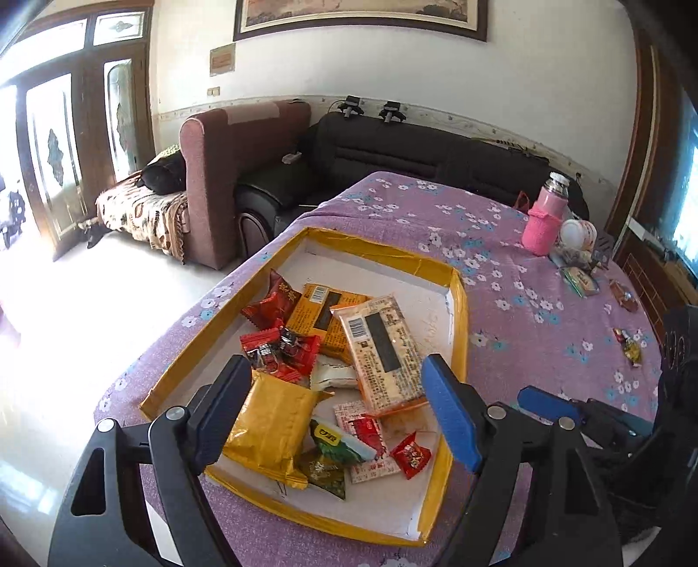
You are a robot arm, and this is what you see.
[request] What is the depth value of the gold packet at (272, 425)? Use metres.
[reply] 0.158 m.
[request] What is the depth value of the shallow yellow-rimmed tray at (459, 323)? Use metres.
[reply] 0.270 m.
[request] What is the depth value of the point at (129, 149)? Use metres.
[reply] 2.045 m.
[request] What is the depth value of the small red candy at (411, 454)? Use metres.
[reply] 0.172 m.
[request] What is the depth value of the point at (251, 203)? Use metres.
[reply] 1.324 m.
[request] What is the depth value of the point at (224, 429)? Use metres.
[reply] 0.080 m.
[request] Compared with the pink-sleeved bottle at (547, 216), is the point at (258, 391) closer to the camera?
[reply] Yes.
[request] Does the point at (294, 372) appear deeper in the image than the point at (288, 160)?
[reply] No.
